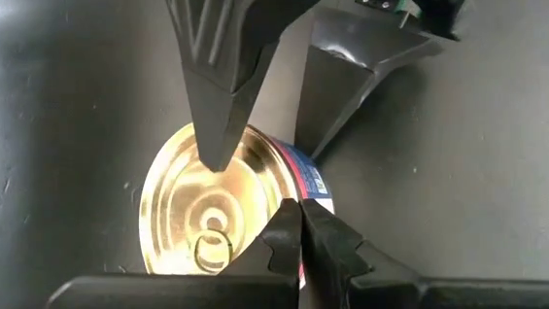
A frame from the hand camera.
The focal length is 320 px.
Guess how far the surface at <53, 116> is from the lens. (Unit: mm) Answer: 216 millimetres.
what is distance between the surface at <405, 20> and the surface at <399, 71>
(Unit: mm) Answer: 56 millimetres.
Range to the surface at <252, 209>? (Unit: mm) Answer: 118 millimetres.
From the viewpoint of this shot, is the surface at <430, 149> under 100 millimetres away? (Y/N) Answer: N.
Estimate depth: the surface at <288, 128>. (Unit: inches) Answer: 7.5 inches.
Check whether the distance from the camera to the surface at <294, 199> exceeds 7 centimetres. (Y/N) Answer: Y.
